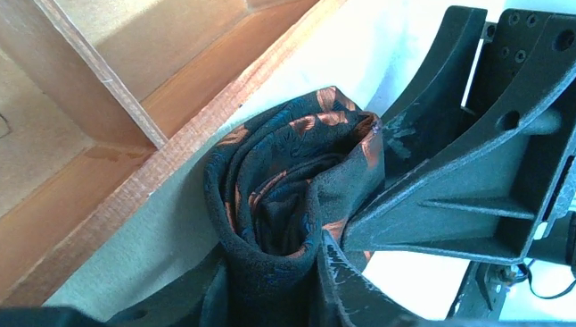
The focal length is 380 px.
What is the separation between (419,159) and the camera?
0.20m

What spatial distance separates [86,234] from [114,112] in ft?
0.09

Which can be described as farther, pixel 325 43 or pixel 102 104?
pixel 325 43

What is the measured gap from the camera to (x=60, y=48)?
8.0 centimetres

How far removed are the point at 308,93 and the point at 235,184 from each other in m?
0.06

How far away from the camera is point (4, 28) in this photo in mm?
90

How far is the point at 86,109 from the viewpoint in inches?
3.91

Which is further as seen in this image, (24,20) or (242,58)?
(242,58)

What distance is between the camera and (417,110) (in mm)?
197

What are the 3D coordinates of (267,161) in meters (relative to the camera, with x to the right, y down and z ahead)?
(-0.008, -0.001, 0.150)

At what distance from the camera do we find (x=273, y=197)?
0.478 ft

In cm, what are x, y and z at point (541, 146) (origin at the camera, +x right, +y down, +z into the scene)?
(10.4, -0.7, 15.2)

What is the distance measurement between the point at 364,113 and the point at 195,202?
86mm

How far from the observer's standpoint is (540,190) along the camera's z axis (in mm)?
154

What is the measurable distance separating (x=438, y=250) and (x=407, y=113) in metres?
0.07

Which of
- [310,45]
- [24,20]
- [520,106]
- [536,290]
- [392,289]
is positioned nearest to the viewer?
[24,20]

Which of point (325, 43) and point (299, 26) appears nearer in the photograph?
point (299, 26)

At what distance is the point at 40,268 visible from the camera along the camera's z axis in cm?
7.4

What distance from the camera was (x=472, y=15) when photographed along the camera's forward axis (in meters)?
0.18

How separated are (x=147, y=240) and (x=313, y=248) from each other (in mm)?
63

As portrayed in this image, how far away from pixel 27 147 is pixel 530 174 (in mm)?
183

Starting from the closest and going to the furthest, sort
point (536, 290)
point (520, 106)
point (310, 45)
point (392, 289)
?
point (520, 106) < point (310, 45) < point (392, 289) < point (536, 290)

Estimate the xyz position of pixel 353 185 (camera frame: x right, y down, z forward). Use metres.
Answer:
(0.027, 0.009, 0.155)
